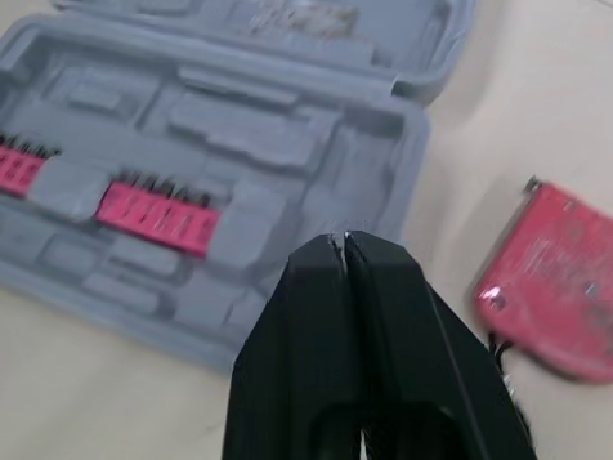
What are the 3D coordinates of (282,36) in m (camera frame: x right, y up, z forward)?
(-0.011, 0.092, 0.236)

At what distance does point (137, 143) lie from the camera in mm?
210

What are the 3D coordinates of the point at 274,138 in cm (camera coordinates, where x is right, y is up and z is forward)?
(-1.3, 3.8, 20.8)

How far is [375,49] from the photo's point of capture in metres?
0.229

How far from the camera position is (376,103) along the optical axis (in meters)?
0.207

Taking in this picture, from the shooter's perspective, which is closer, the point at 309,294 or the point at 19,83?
the point at 309,294

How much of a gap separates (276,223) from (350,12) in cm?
12.7

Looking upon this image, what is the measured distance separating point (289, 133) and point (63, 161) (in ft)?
0.305

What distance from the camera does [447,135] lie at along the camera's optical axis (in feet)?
0.703

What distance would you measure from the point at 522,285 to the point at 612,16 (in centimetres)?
15.6

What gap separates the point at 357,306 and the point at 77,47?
215 mm

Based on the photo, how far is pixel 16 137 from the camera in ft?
0.706

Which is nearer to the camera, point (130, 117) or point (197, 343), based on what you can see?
point (197, 343)

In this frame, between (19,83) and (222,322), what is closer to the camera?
(222,322)

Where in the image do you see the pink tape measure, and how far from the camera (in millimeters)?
[582,298], 172 millimeters

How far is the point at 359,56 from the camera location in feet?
0.731

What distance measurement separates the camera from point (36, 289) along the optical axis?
0.599 ft

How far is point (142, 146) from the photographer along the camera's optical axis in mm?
209
